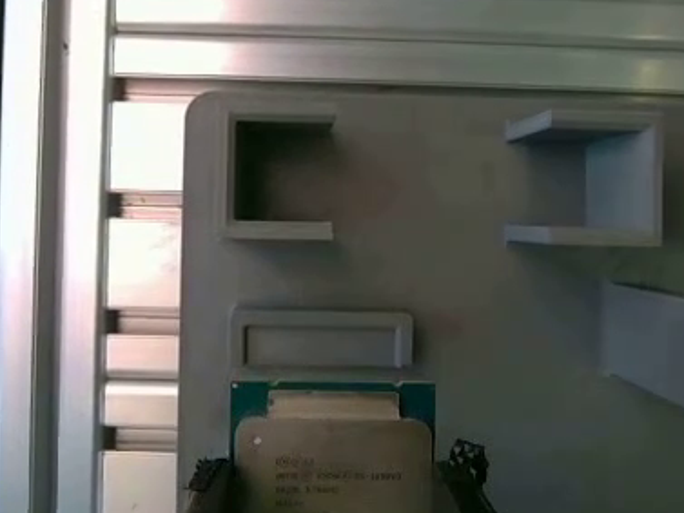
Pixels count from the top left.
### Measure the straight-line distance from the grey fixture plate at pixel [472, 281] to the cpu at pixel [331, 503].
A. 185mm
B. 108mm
B

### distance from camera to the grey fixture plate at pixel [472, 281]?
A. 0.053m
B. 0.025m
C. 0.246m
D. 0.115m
C

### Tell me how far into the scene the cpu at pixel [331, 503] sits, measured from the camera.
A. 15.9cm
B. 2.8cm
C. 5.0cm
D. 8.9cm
A

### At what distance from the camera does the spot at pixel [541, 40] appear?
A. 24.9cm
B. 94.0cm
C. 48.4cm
A

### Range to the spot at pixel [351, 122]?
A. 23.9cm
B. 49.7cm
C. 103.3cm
A

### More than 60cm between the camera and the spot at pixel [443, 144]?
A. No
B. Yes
A

